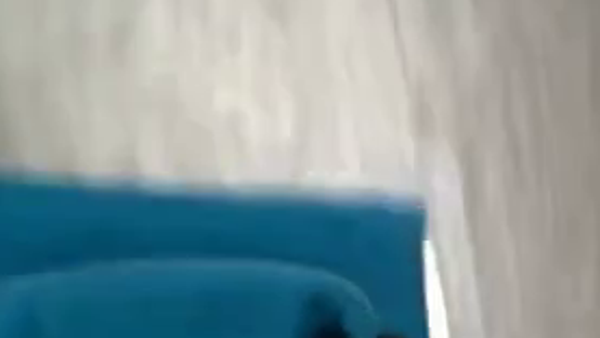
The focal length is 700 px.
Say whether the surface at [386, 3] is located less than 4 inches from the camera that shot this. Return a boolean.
False
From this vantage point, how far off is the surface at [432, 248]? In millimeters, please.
Approximately 152 millimeters
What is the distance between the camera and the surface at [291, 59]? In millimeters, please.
Approximately 165 millimeters
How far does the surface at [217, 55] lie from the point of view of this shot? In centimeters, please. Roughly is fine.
Approximately 17 centimeters
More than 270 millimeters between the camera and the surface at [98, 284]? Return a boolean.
False
